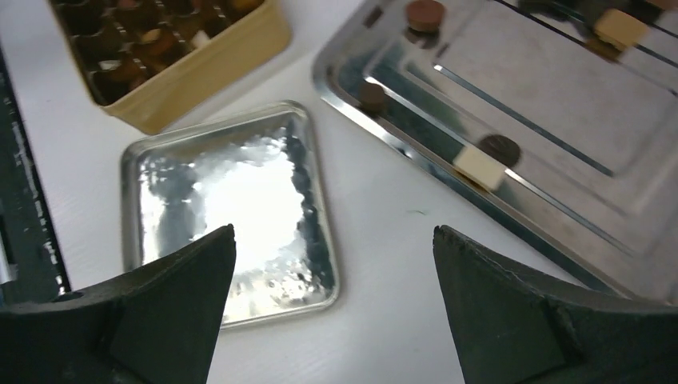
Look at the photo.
camera to the surface at column 275, row 348 distance pls
A rough figure will do. Approx. 11 inches
Report the depth value at the surface at column 81, row 170. A rough figure will do. Approx. 13 inches
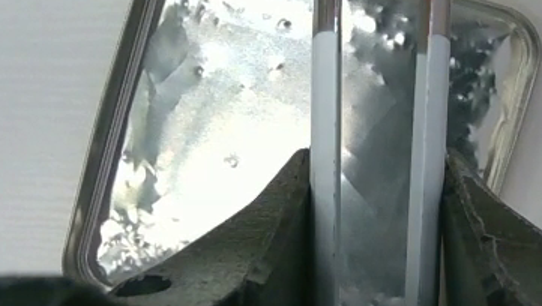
camera to the surface at column 421, row 188 distance pls
A rough figure will do. Approx. 4 inches
Report the depth value at the surface at column 227, row 152. A rough figure will do. Approx. 12 inches
